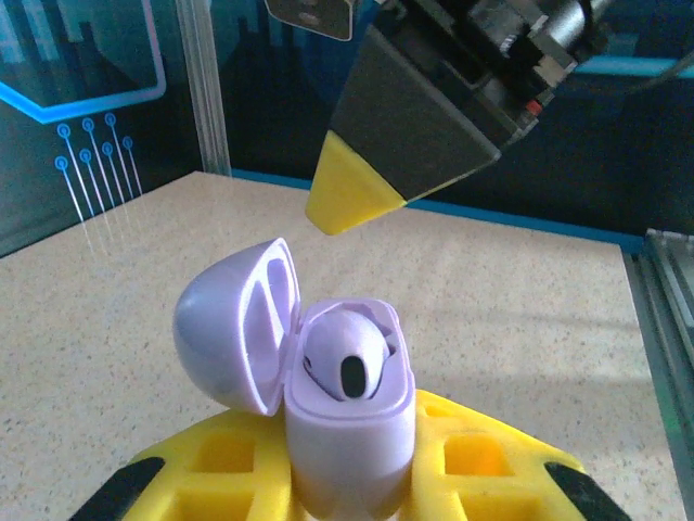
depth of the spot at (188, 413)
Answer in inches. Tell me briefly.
13 inches.
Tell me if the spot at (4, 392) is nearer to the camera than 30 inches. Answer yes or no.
Yes.
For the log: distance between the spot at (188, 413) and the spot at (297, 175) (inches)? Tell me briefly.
Close to 21 inches.
